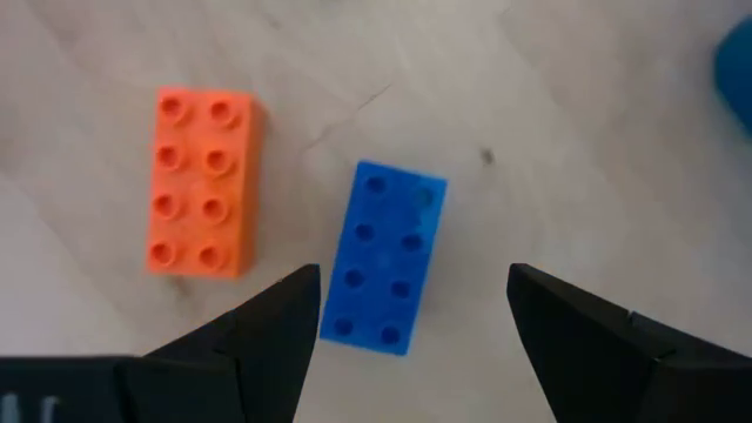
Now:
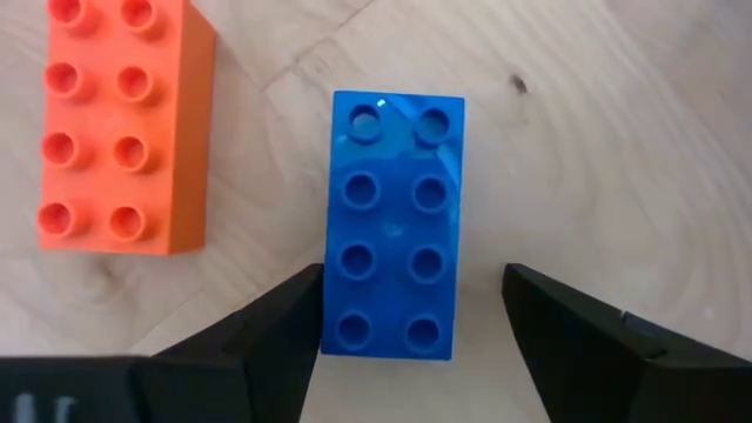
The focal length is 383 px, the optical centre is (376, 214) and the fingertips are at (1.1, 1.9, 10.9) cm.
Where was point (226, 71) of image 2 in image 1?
[272, 139]
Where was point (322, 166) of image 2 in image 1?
[341, 209]
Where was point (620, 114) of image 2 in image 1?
[559, 179]
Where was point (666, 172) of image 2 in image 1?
[591, 219]
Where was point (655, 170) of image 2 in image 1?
[583, 219]
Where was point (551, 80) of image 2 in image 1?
[511, 154]
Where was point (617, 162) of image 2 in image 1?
[556, 212]
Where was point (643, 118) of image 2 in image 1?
[575, 182]
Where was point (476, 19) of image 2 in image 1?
[459, 110]
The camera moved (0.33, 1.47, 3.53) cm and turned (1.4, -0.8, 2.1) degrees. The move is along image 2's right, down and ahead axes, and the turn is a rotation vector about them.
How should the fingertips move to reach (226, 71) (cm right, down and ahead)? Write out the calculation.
In image 1: (272, 139)
Lens distortion: small
Corrected for the turn = (272, 139) rotated by (-1.4, 0.8, -2.1) degrees = (276, 153)
Parallax in y = 153 - 71 = 82 px
Pixels from centre = 153 - 214 = -61 px
Depth = (focal length * move down - pixels from centre * move ahead) / parallax = (383 * 1.47 - (-61) * 3.53) / 82 = (563.01 - (-215.33)) / 82 = 778.34 / 82 = 9.5 cm
Right of the camera = (x - centre x) * depth / focal length = (226 - 376) * 9.5 / 383 = -3.7 cm
Down from the camera = (y - centre y) * depth / focal length = (71 - 214) * 9.5 / 383 = -3.5 cm
From the fingertips = (right, down, depth) - fingertips = (-3.7, -3.5, 9.5) - (1.1, 1.9, 10.9) = (-4.8, -5.4, -1.4) cm
If I closed now, would that point be between the fingertips? no
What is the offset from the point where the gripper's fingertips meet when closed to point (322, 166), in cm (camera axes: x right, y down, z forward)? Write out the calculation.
In image 1: (341, 209)
Lens distortion: small
Corrected for the turn = (341, 209) rotated by (-1.4, 0.8, -2.1) degrees = (346, 220)
Parallax in y = 220 - 166 = 54 px
Pixels from centre = 220 - 214 = 6 px
Depth = (focal length * move down - pixels from centre * move ahead) / parallax = (383 * 1.47 - 6 * 3.53) / 54 = (563.01 - 21.18) / 54 = 541.83 / 54 = 10.0 cm
Right of the camera = (x - centre x) * depth / focal length = (322 - 376) * 10.0 / 383 = -1.4 cm
Down from the camera = (y - centre y) * depth / focal length = (166 - 214) * 10.0 / 383 = -1.3 cm
From the fingertips = (right, down, depth) - fingertips = (-1.4, -1.3, 10.0) - (1.1, 1.9, 10.9) = (-2.5, -3.2, -0.9) cm
If I closed now, would that point be between the fingertips? no
